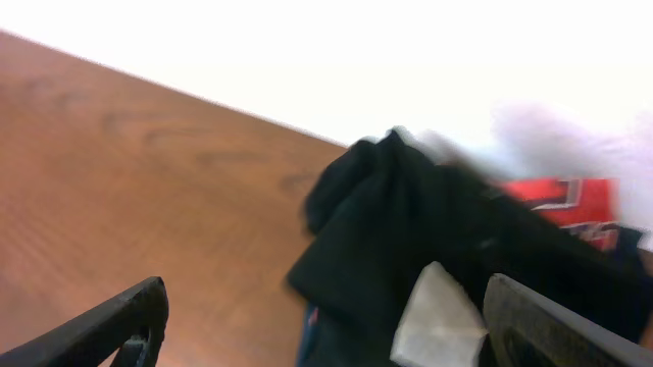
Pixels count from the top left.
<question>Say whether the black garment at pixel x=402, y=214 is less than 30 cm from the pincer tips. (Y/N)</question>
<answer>Y</answer>
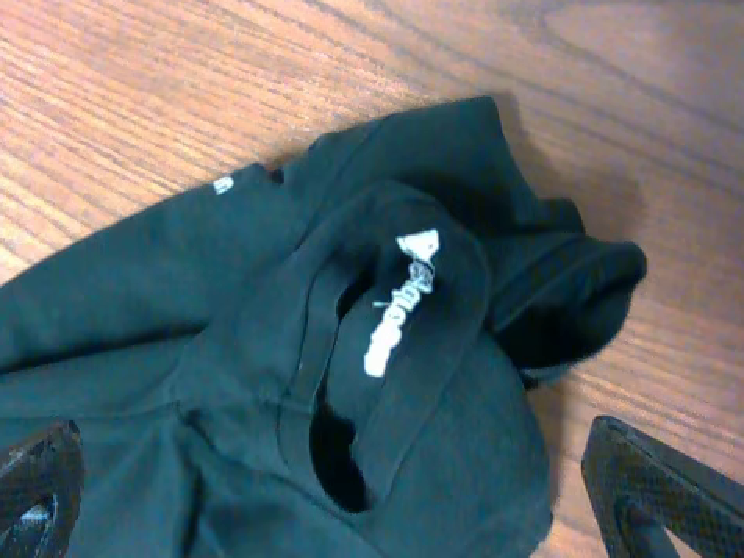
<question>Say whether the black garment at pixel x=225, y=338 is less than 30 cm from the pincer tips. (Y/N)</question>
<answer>Y</answer>
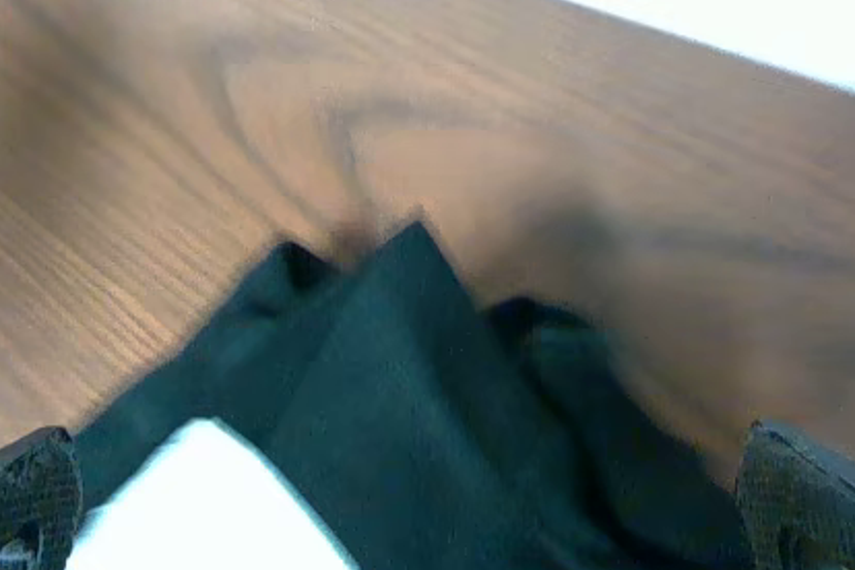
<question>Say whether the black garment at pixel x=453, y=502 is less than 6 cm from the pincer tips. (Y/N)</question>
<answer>N</answer>
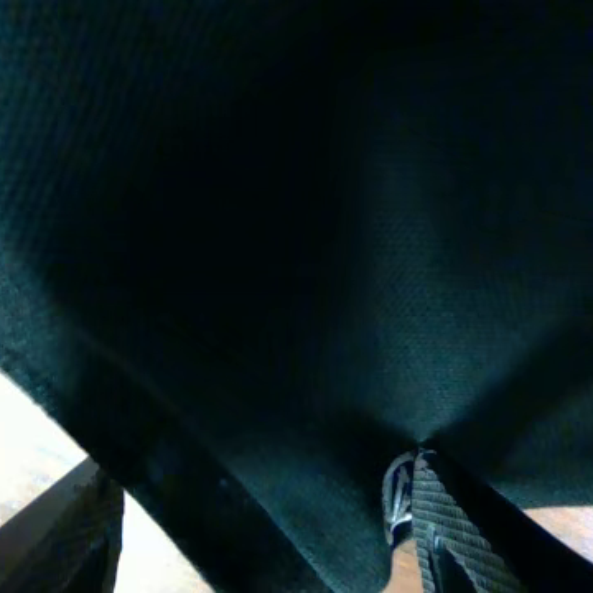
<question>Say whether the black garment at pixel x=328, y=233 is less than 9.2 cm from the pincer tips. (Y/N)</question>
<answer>Y</answer>
